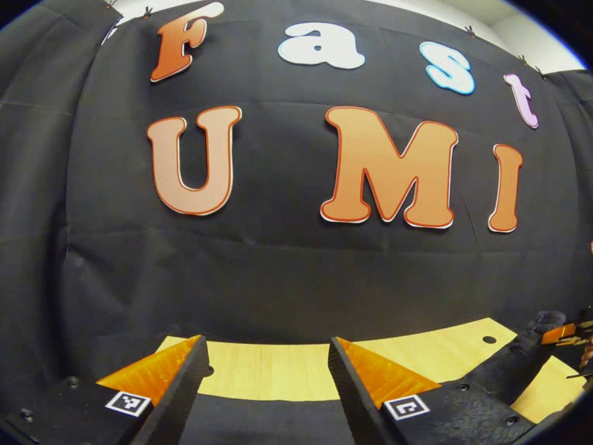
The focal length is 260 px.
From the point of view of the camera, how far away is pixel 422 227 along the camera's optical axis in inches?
25.28

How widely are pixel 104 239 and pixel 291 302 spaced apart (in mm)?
619

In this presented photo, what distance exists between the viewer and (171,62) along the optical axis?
1.985 ft

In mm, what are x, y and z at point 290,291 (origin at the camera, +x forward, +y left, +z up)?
(644, 14, -209)

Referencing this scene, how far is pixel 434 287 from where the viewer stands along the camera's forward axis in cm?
66.1

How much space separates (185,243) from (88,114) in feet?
2.173

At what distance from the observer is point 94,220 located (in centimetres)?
60.6

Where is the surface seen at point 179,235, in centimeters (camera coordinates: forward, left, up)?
(65.8, 33.2, -3.9)

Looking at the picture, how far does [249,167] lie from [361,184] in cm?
29.0

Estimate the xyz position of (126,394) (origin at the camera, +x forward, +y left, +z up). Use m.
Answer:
(0.055, 0.062, -0.073)

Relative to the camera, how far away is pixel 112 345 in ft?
1.865

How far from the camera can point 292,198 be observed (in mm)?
624

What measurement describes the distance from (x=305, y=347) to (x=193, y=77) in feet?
3.202

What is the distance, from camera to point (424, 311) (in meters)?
0.668

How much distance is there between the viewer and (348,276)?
64.8 centimetres

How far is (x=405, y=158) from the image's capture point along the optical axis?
0.617 m

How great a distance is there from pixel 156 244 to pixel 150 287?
15.8cm

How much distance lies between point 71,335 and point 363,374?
33.44 inches
